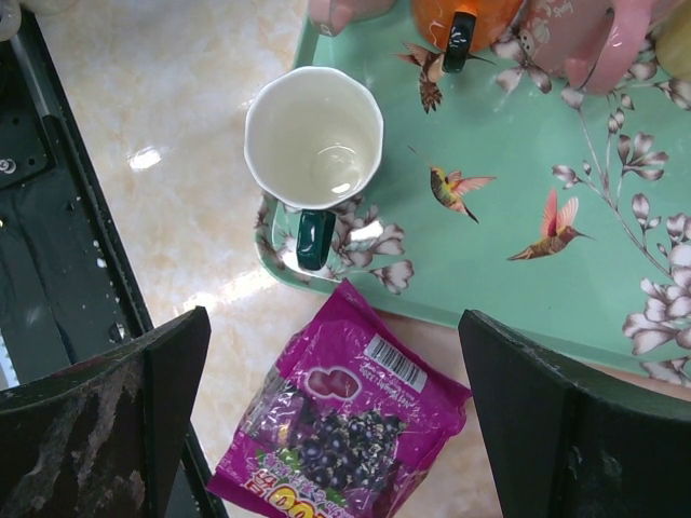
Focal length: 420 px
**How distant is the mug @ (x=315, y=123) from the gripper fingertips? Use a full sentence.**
From the fingertips, the distance to the mug @ (x=315, y=123) comes to 18.6 cm.

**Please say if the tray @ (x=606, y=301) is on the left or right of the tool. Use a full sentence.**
To center on the tray @ (x=606, y=301), the arm must translate right.

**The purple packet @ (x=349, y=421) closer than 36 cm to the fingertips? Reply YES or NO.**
YES

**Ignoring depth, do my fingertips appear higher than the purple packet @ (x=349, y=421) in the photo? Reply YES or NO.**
YES.

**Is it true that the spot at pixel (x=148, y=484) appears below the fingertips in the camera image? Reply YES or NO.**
YES.

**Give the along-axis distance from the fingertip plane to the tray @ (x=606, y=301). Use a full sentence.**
The gripper's remaining advance to be level with the tray @ (x=606, y=301) is 11.2 cm.

